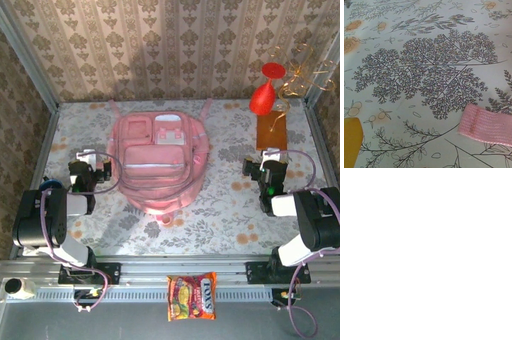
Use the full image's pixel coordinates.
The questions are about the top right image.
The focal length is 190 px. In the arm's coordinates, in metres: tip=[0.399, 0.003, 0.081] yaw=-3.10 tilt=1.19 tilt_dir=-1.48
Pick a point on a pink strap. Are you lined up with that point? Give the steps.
Pink strap: pixel (506, 131)
Where the gripper would land if lowered straight down: (469, 159)
Gap right in the picture ≈ 0.030 m
Gap up in the picture ≈ 0.018 m
Picture right, in the arm's axes = (cos(yaw), sin(yaw)) = (cos(-3.10), sin(-3.10)) = (-0.999, -0.042)
Picture up, in the arm's axes = (-sin(yaw), cos(yaw)) = (0.042, -0.999)
Move = gap right × picture right + gap up × picture up = 0.030 × (-0.999, -0.042) + 0.018 × (0.042, -0.999) = (-0.029, -0.019) m
Target = tip + move = (0.399, 0.003) + (-0.029, -0.019) = (0.370, -0.016) m
Distance to move = √((-0.029)² + (-0.019)²) = 0.035 m
Lined up (within 0.02 m)? 0.035 ≥ 0.02, so no
